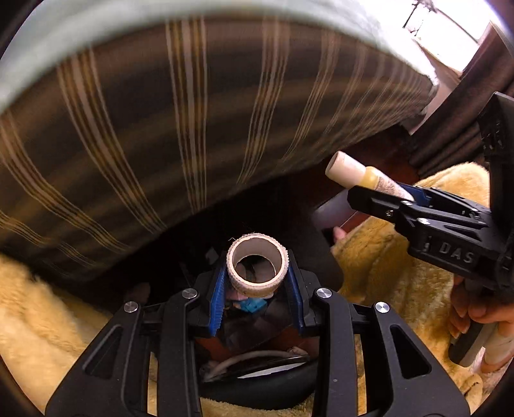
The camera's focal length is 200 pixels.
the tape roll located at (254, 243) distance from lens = 113 mm.
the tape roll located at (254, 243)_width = 33 mm.
